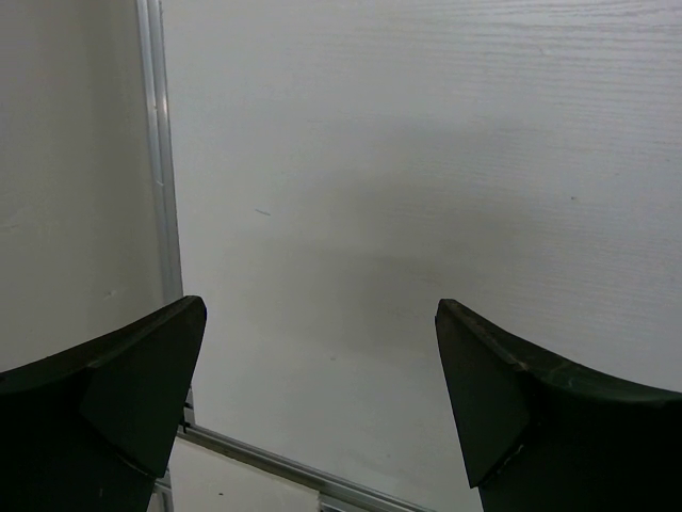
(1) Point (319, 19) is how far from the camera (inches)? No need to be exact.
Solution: 11 inches
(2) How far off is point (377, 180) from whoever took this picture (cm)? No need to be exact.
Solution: 29 centimeters
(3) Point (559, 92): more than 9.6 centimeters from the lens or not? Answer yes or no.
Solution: Yes
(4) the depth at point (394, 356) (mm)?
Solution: 334 millimeters
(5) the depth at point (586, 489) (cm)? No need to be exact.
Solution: 6 centimeters
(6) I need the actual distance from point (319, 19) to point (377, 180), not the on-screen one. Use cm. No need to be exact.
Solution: 11 centimeters
